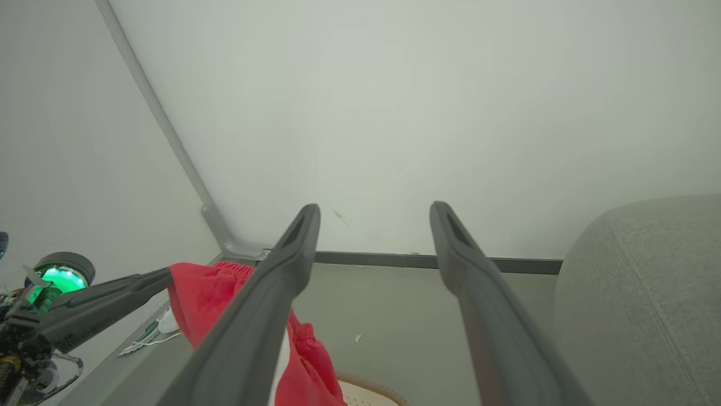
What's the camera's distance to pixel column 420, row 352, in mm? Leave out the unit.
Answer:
568
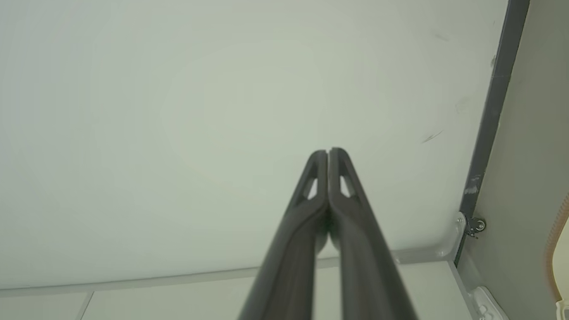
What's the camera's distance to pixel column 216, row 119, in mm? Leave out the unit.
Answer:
708
